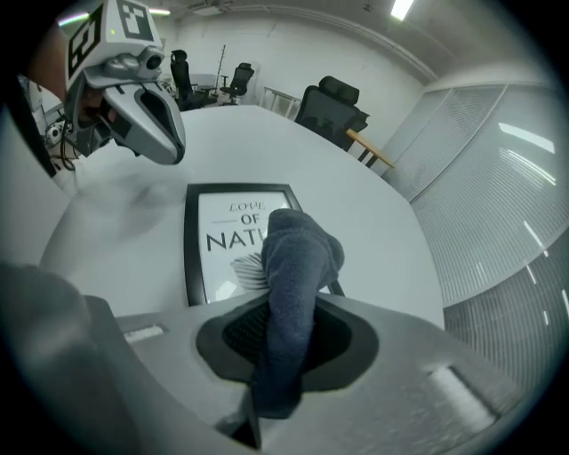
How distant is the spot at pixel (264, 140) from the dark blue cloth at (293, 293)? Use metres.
About 0.375 m.
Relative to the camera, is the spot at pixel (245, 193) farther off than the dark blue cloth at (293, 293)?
yes
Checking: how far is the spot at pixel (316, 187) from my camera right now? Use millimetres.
Its depth is about 282 mm.
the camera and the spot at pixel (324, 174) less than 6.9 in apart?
no
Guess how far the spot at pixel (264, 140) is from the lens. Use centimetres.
33.2 cm or so.
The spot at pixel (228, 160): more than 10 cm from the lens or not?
yes
